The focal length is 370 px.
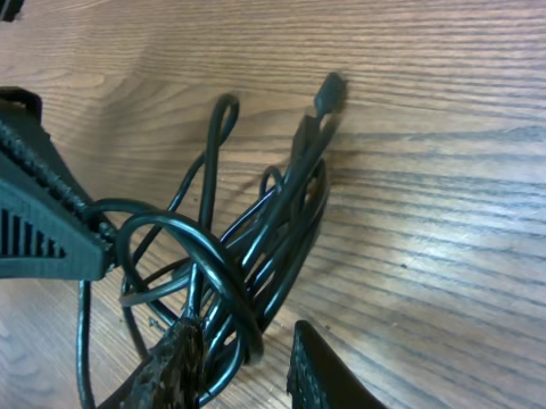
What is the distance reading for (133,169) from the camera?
30.9 cm

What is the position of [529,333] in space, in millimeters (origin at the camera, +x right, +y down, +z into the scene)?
(103, 52, 155)

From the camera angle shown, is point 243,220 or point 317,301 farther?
point 243,220

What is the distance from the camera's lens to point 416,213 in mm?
186

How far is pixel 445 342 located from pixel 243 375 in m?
0.11

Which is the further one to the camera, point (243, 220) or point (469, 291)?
point (243, 220)

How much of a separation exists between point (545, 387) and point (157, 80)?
12.65 inches

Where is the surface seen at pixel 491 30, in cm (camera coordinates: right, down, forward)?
(10.7, -8.5, 18.5)

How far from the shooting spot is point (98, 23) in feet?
1.30

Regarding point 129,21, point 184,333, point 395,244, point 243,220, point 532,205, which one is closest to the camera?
point 184,333

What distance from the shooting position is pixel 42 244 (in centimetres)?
13.2

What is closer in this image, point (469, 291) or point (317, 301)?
point (469, 291)

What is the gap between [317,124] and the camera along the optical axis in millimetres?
217

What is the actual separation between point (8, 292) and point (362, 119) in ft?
1.33

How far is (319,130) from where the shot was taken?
0.21 metres

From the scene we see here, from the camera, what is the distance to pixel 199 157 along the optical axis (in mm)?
263

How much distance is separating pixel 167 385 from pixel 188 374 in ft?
0.04

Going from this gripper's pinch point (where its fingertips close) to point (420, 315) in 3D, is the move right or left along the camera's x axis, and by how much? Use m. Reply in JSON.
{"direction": "right", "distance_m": 0.074}

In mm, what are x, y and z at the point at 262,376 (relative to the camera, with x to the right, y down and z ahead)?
(-6, 98, 210)

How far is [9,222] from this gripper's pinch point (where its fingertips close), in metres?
0.10

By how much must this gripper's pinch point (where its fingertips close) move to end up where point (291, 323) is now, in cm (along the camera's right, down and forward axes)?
(1.6, 3.2, 11.2)

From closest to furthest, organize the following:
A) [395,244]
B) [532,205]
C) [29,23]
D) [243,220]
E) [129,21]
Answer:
[532,205], [395,244], [243,220], [129,21], [29,23]

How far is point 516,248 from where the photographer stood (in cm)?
16.2

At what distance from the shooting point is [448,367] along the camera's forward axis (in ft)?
0.55

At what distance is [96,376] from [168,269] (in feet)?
0.37

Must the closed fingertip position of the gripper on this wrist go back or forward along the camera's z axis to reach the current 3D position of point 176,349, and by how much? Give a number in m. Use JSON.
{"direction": "back", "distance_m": 0.023}

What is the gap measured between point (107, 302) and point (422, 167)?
9.94 inches
